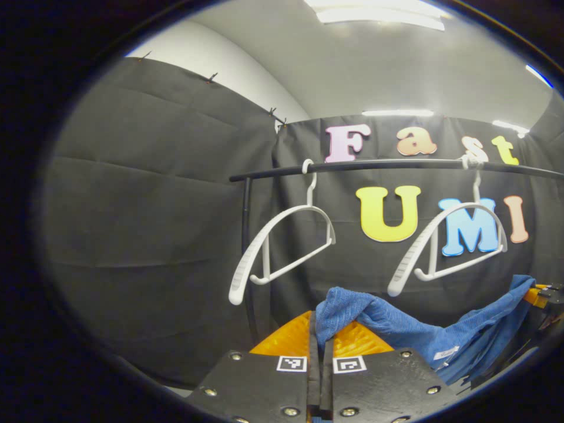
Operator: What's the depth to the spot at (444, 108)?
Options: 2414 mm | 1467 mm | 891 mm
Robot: 1467 mm
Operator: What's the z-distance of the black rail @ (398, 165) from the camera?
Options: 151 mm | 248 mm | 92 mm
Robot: 248 mm
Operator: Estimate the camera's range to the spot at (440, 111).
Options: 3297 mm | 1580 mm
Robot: 1580 mm
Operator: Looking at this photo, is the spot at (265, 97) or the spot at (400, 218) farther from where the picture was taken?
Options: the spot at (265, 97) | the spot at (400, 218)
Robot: the spot at (265, 97)
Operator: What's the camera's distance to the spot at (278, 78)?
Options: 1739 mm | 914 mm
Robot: 1739 mm
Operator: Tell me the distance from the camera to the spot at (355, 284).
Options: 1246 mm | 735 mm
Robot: 735 mm
